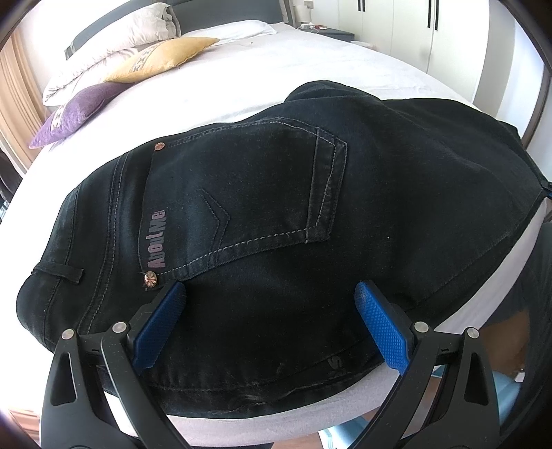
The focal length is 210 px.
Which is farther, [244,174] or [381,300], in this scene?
[244,174]

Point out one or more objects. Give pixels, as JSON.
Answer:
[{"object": "white bed", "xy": [276, 65]}]

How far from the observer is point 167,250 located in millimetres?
126

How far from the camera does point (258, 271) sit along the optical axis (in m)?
0.114

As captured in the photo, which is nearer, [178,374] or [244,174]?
[178,374]

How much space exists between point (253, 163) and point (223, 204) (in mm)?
34

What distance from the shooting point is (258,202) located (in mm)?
129

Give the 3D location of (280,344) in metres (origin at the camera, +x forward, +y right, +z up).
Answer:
(0.102, 0.005, -0.063)

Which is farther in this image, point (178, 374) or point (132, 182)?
point (132, 182)

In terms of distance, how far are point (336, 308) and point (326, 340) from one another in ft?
0.062

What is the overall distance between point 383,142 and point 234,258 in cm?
14.2

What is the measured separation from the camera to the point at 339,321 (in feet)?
0.346

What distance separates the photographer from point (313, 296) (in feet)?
0.360

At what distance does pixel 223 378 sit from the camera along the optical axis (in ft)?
0.309

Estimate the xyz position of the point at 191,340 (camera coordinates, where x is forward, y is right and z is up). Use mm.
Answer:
(104, -44, -65)

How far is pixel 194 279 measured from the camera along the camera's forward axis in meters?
0.118

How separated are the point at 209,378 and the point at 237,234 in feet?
0.283

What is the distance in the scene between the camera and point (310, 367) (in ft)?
0.317
